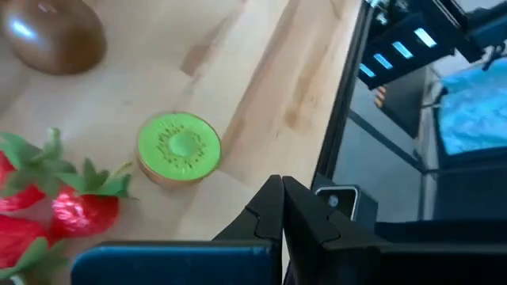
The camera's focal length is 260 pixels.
Horizontally in the photo, is the path from the halved kiwi at (178, 142) to the red fruit at (18, 202) to the right or to the left?
left
right or left: where does the whole kiwi at (53, 31) have to go to get to the halved kiwi at (178, 142)?
right
Is the halved kiwi at (178, 142) narrow enough for gripper fingers that max out at 30 mm? True or false?
false
